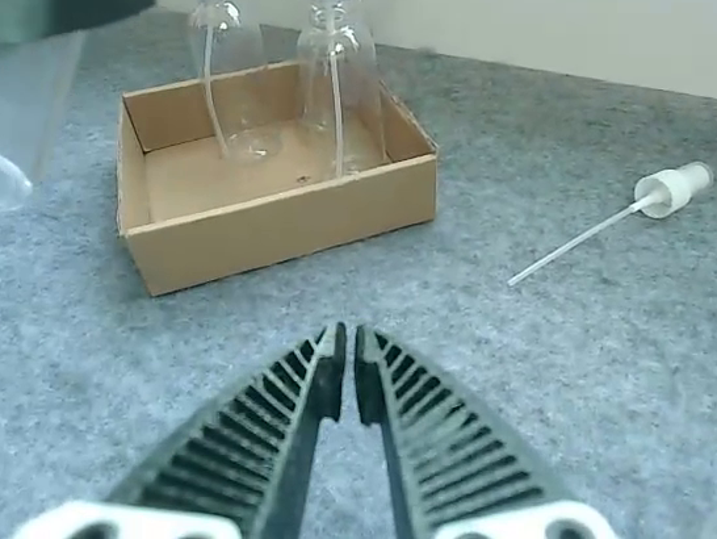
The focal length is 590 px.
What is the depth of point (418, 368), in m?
0.111
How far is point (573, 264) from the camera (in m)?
0.292
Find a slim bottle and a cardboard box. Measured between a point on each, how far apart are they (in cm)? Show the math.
Slim bottle: pixel (338, 55), depth ≈ 30.0 cm
Cardboard box: pixel (202, 217), depth ≈ 26.8 cm
Offset in the image plane ≈ 10.1 cm
Depth offset = 30.0 - 26.8 = 3.2 cm
Distance = sqrt(offset in the image plane^2 + depth offset^2) = sqrt(10.1^2 + 3.2^2) = 10.6 cm
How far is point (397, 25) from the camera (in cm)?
50.0
